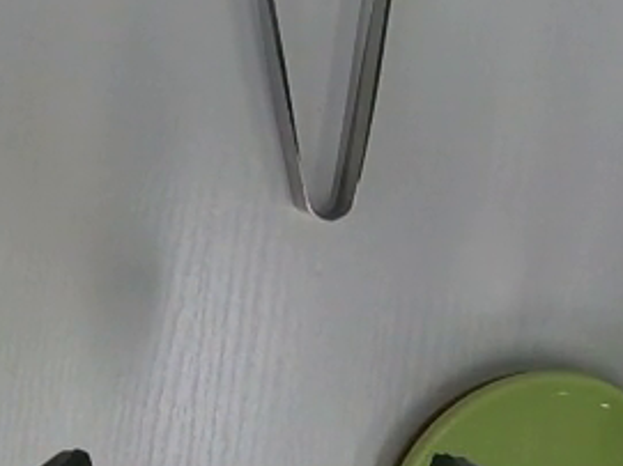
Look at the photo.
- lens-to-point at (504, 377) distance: 31 cm
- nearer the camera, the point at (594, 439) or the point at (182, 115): the point at (182, 115)
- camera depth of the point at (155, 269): 28 cm
